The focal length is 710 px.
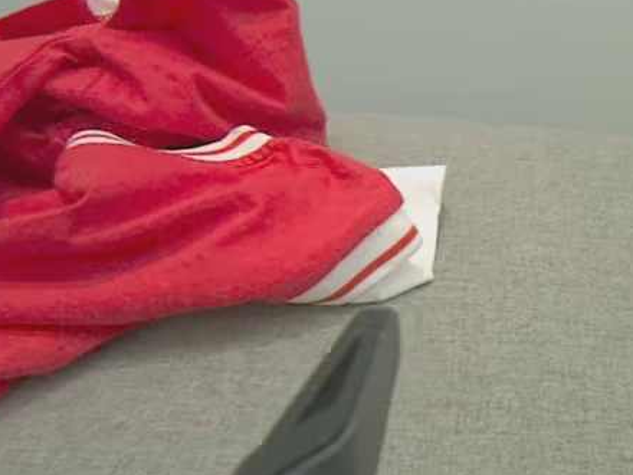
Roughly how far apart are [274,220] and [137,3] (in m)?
0.12

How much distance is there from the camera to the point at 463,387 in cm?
24.2

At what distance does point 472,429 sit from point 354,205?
0.10m

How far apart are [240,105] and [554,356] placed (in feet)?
0.57

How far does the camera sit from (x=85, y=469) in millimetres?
239

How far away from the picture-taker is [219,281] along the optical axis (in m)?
0.26

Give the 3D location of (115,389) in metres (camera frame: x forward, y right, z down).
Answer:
(0.266, -0.067, 0.053)

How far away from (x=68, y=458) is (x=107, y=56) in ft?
0.54

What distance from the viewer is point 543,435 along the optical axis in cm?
21.9

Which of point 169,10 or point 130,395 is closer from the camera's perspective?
point 130,395

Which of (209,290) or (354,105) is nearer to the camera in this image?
(209,290)

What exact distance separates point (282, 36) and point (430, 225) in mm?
105

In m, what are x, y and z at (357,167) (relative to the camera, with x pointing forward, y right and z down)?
(0.290, 0.017, -0.028)

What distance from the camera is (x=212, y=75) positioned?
0.33m

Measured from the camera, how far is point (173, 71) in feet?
1.06

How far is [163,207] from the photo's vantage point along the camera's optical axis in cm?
28.0

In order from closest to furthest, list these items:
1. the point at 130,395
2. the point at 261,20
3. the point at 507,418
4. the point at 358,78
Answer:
the point at 507,418, the point at 130,395, the point at 261,20, the point at 358,78

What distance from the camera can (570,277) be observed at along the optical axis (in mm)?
289

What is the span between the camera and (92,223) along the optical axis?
0.867 feet

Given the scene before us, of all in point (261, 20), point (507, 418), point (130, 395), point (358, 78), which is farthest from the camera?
point (358, 78)

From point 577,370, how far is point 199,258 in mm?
141

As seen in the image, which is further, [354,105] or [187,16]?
[354,105]

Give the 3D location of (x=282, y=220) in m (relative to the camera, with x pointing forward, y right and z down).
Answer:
(0.279, -0.012, -0.006)
